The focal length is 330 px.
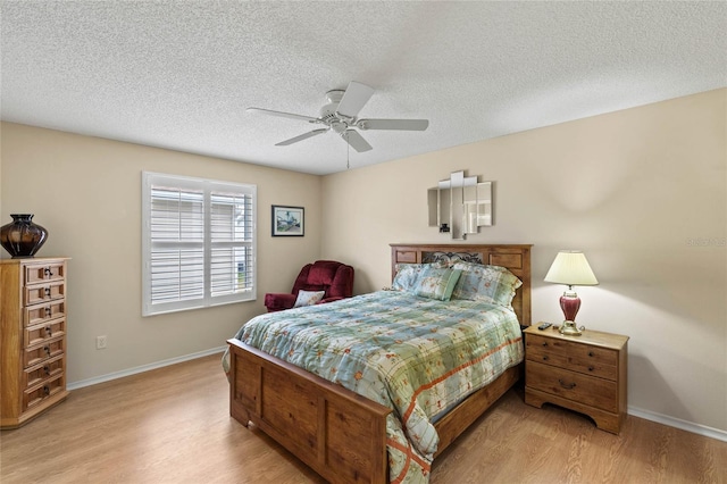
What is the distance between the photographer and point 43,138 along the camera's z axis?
9.96 feet

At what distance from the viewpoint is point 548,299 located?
10.2 ft

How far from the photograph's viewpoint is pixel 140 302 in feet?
11.8

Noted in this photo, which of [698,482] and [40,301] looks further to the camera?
[40,301]

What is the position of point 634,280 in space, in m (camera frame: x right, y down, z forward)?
(2.17, 0.31, 2.67)

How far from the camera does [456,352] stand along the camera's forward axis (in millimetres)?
2168

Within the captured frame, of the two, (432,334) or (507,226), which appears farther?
(507,226)

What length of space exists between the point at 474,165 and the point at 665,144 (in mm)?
1551

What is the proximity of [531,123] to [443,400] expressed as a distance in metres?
2.52

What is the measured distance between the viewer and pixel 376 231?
4629 mm

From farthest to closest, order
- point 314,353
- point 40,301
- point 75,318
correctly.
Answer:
1. point 75,318
2. point 40,301
3. point 314,353

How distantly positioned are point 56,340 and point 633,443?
15.0ft

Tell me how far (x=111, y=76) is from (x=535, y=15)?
2506mm

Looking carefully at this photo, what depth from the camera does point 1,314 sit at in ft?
8.18

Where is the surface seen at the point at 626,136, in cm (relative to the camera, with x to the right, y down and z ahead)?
(214, -85, 270)

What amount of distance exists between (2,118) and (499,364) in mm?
4560

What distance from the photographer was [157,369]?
12.0ft

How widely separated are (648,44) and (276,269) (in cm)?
437

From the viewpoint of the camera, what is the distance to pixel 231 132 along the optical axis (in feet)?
10.5

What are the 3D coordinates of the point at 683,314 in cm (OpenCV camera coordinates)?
(238, 54, 247)

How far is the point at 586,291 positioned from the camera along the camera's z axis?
114 inches

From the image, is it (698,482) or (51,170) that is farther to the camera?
(51,170)

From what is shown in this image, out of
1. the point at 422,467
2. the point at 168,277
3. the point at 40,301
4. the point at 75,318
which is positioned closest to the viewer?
the point at 422,467
